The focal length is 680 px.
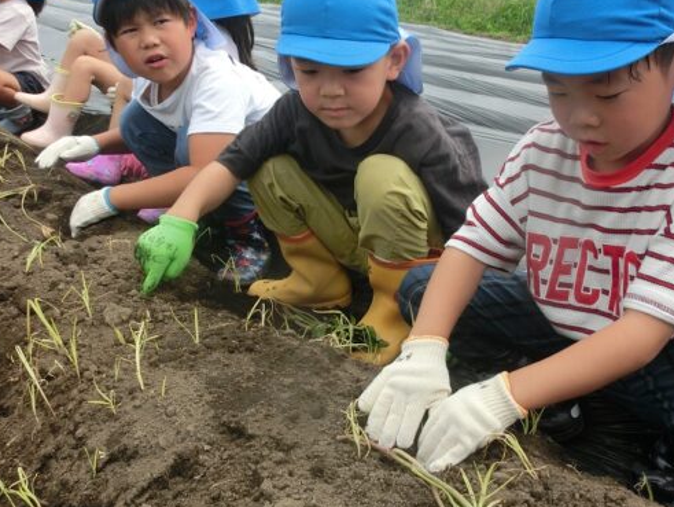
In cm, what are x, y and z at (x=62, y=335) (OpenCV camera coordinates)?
(-61, 18, 159)

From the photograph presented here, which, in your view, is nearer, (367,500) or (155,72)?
(367,500)

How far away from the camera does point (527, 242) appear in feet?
4.54

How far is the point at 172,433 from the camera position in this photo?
1247mm

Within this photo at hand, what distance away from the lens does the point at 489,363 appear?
170cm

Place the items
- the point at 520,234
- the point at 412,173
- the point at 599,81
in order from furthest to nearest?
1. the point at 412,173
2. the point at 520,234
3. the point at 599,81

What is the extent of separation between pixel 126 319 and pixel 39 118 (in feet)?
9.66

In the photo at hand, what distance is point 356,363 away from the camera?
149 cm

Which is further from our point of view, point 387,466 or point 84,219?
point 84,219

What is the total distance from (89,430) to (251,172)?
0.85 metres

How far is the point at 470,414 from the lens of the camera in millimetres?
1126

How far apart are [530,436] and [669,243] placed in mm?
460

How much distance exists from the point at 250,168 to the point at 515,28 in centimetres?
682

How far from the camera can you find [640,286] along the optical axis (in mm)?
1101

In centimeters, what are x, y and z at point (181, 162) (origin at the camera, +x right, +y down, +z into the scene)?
(-53, -31, 240)

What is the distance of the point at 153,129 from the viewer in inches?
98.1

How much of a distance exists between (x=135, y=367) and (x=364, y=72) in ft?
2.68

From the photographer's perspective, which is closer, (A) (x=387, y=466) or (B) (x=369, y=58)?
(A) (x=387, y=466)

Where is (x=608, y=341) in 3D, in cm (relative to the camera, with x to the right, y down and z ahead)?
(45, 15, 110)

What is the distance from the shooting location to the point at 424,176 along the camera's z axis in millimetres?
1720

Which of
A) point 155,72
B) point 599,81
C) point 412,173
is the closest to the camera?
point 599,81

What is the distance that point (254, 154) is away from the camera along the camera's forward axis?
1882mm

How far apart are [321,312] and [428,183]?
0.53m
